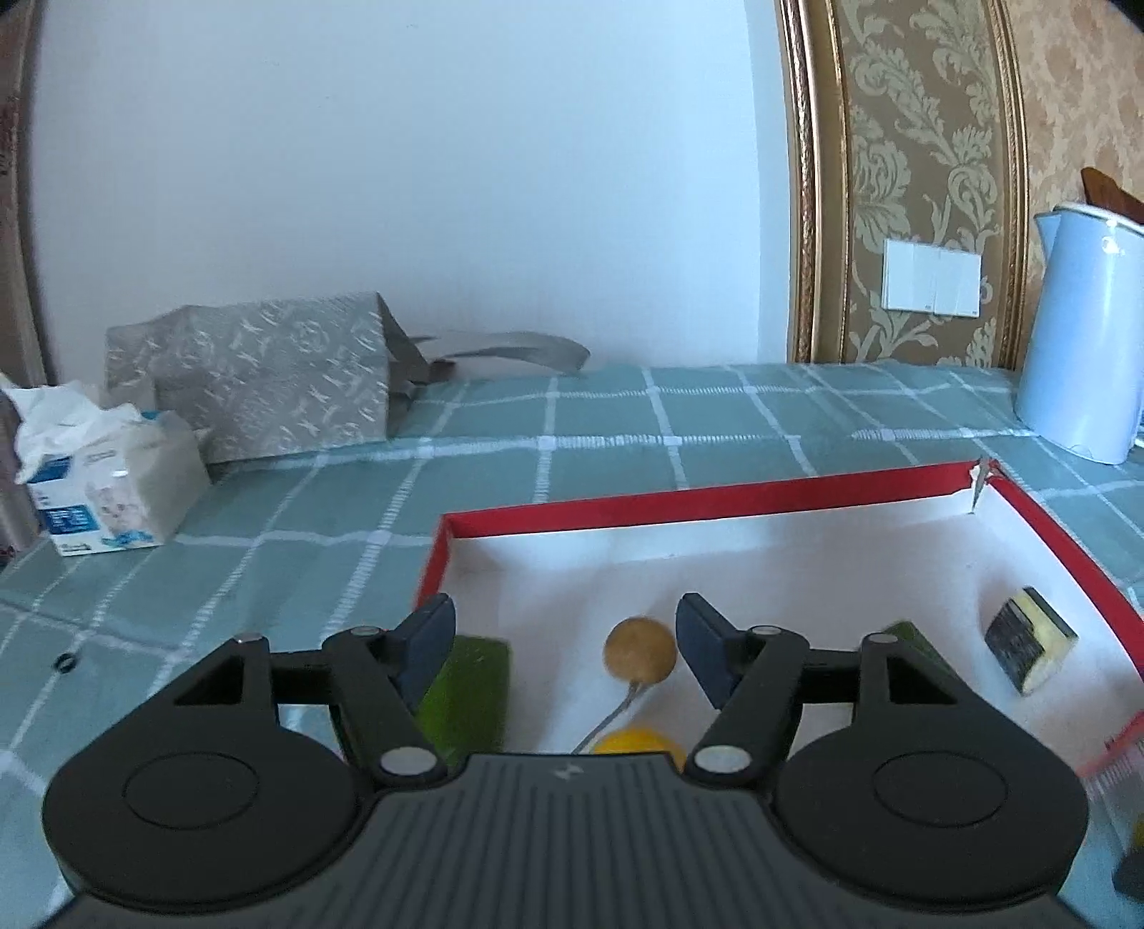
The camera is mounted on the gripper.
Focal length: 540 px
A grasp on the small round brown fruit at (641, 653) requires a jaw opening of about 1.1 inches.
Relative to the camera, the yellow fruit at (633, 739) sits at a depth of 5.6 inches.
